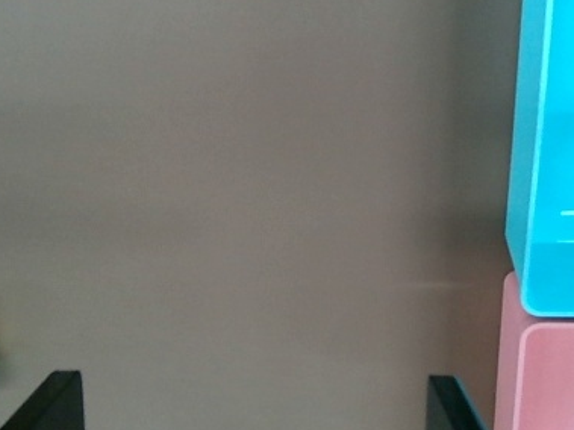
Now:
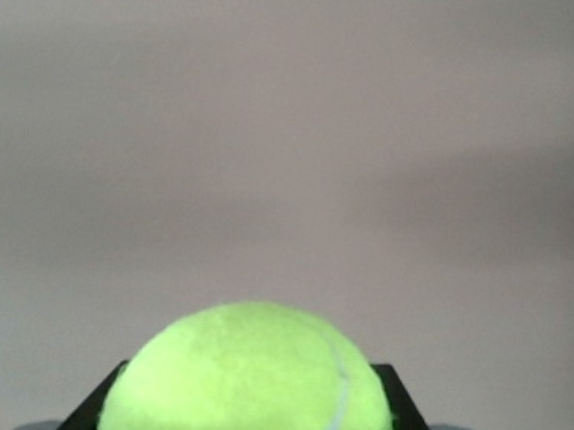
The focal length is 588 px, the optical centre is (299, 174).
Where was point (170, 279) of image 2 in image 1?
[137, 340]
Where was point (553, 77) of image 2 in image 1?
[365, 234]
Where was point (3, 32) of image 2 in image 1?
[58, 181]
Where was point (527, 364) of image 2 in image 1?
[360, 406]
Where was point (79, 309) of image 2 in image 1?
[70, 359]
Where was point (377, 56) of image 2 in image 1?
[273, 215]
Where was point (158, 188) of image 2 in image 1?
[138, 280]
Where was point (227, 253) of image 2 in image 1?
[177, 324]
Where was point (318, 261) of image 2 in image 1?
[233, 332]
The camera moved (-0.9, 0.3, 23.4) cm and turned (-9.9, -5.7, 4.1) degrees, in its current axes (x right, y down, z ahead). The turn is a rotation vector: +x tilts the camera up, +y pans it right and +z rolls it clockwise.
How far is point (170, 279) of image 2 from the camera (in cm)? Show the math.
Same point in image 1: (137, 340)
Lens distortion: small
With the camera's turn undone = (137, 340) rotated by (9.9, 5.7, -4.1) degrees = (211, 241)
Parallax in x = 211 - 170 = 41 px
Pixels from centre = 211 - 299 = -88 px
Depth = (focal length × move right - pixels from centre × move ahead) / parallax = (588 × (-0.9) - (-88) × 23.4) / 41 = (-529.2 - (-2059.2)) / 41 = 1530 / 41 = 37.3 cm
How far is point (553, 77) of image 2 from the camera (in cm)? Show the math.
Same point in image 1: (365, 234)
Lens distortion: small
With the camera's turn undone = (365, 234) rotated by (9.9, 5.7, -4.1) degrees = (426, 125)
Parallax in x = 426 - 553 = -127 px
Pixels from centre = 426 - 299 = 127 px
Depth = (focal length × move right - pixels from centre × move ahead) / parallax = (588 × (-0.9) - 127 × 23.4) / (-127) = (-529.2 - 2971.8) / (-127) = -3501 / (-127) = 27.6 cm
